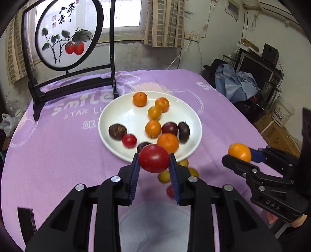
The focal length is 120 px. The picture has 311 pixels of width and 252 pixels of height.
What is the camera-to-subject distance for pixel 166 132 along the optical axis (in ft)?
0.866

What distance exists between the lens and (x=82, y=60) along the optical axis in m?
0.283

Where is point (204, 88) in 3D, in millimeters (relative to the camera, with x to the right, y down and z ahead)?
(224, -176, 475)

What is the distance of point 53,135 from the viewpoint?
252mm

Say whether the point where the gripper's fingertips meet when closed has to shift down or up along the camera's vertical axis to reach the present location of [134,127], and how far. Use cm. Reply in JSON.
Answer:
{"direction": "up", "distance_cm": 3.6}

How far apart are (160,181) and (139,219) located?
85mm

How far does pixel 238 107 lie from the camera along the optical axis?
0.823m

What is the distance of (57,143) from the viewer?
0.237 meters

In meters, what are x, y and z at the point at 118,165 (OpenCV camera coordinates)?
(-0.072, 0.078, 0.228)

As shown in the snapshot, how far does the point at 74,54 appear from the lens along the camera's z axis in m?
0.262

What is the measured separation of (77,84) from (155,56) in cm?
83.9

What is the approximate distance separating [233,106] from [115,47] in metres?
0.945

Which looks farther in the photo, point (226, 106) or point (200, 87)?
point (200, 87)

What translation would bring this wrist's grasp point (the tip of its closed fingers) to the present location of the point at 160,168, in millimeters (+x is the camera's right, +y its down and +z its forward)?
(6, 3, -25)

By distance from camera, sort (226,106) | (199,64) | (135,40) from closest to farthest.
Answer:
(226,106) → (135,40) → (199,64)

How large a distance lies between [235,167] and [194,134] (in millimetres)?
167

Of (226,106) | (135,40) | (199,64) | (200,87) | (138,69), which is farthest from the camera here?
(199,64)

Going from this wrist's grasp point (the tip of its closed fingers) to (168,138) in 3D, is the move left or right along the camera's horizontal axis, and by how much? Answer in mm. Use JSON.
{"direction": "right", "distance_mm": 28}

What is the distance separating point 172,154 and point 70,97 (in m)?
0.450

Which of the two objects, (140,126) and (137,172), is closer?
(137,172)

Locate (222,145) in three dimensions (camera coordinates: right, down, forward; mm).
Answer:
(185, 47, 280)

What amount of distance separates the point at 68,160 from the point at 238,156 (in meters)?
0.319

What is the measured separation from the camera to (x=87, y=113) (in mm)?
318

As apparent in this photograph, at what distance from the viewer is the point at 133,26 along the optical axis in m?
0.723

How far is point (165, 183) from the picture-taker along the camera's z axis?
21.1cm

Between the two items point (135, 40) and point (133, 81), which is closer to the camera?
point (133, 81)

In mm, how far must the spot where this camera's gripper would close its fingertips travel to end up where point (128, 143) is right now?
119
